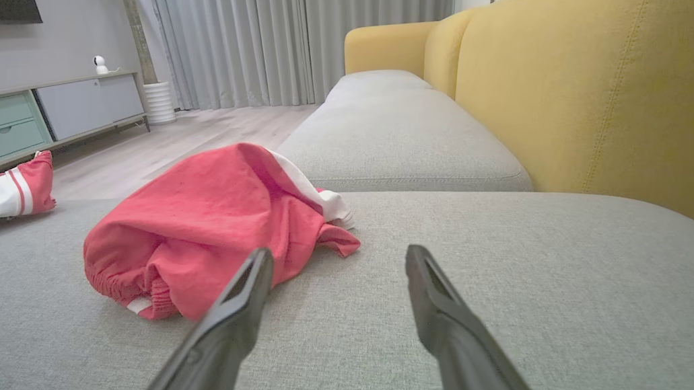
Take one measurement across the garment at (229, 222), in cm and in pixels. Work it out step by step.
Real size ≈ 18.8 cm
Edges: (90, 282), (312, 187)
Size in pixels = √((312 - 90)² + (282 - 187)²) = 241 px
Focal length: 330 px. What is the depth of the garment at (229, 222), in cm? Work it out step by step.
Depth = focal length × real size / size in pixels = 330 × 18.8 / 241 = 25.7 cm
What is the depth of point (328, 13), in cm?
324.8
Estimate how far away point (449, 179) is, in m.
0.59
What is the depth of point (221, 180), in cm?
26.1
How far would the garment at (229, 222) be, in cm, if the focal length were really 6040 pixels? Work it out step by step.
Depth = focal length × real size / size in pixels = 6040 × 18.8 / 241 = 471.2 cm
